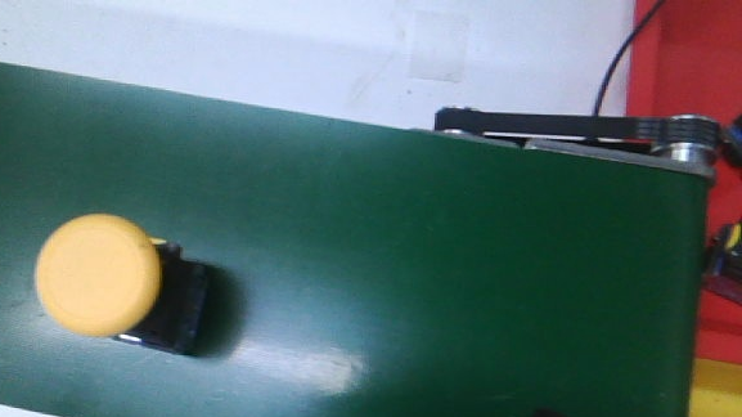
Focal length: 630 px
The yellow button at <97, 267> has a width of 4 cm.
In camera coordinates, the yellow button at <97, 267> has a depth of 19 cm.
